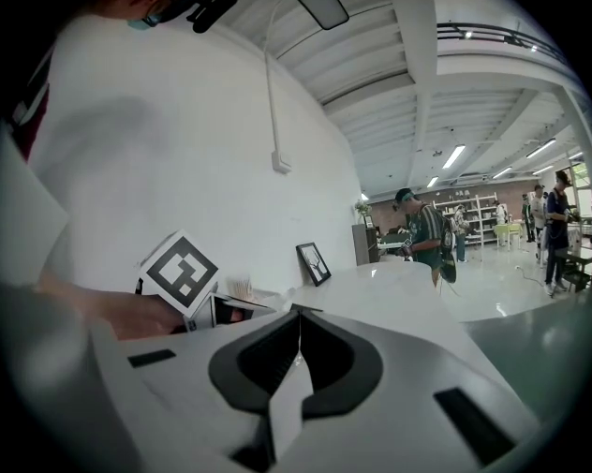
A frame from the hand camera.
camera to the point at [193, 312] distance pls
0.105 m.

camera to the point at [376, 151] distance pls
2.448 m.

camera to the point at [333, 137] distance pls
1.418 m.

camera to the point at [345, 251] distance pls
1.154 m.

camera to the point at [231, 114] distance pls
0.424 m.

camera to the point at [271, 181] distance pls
0.562 m.

